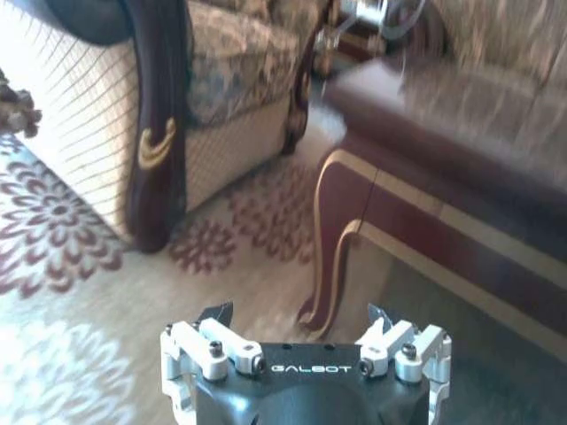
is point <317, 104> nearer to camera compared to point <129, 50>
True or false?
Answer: false
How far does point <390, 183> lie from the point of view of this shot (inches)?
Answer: 21.3 in
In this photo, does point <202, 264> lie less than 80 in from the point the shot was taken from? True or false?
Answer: true
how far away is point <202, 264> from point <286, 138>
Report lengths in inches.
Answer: 25.5 in
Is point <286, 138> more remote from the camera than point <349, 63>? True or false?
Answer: false
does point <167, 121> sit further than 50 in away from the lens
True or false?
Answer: false
